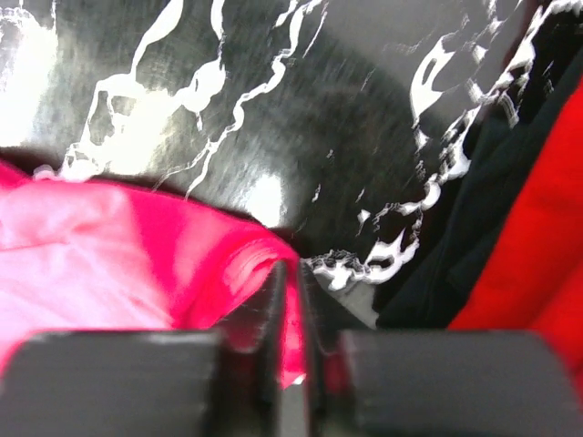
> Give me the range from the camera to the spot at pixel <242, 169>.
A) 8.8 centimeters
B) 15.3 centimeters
B) 15.3 centimeters
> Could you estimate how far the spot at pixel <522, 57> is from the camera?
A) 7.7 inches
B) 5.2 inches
B) 5.2 inches
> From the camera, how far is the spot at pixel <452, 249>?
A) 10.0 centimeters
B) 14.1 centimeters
B) 14.1 centimeters
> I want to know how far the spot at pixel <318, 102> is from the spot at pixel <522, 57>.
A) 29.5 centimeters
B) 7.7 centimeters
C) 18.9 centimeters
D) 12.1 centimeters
B) 7.7 centimeters
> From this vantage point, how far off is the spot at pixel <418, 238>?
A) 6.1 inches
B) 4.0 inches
A) 6.1 inches
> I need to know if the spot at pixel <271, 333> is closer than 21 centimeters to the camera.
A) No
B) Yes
B) Yes
